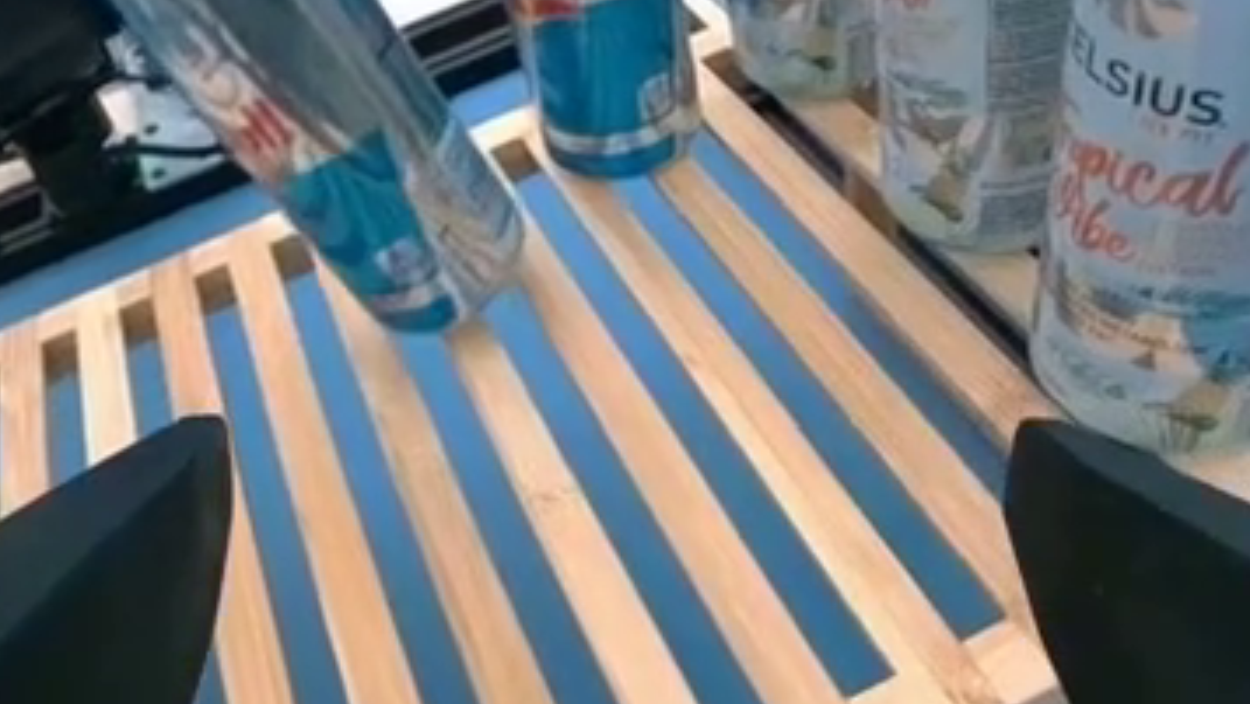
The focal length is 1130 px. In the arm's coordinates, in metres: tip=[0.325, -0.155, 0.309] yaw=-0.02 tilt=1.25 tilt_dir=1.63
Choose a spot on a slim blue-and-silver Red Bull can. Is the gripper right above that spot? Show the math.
Slim blue-and-silver Red Bull can: pixel (299, 124)
Spot straight below the gripper: below the picture
Offset right in the picture: about -0.078 m
Offset up in the picture: about 0.163 m
Picture right, in the arm's axes = (cos(yaw), sin(yaw)) = (cos(-0.02), sin(-0.02)) = (1.000, -0.020)
Picture up, in the arm's axes = (-sin(yaw), cos(yaw)) = (0.020, 1.000)
Move = offset right * picture right + offset up * picture up = -0.078 * (1.000, -0.020) + 0.163 * (0.020, 1.000) = (-0.075, 0.165) m
Goal = tip + move = (0.325, -0.155) + (-0.075, 0.165) = (0.250, 0.010) m
Distance to move = sqrt((-0.075)^2 + 0.165^2) = 0.181 m
Lined up (within 0.02 m)? 0.181 >= 0.02, so no
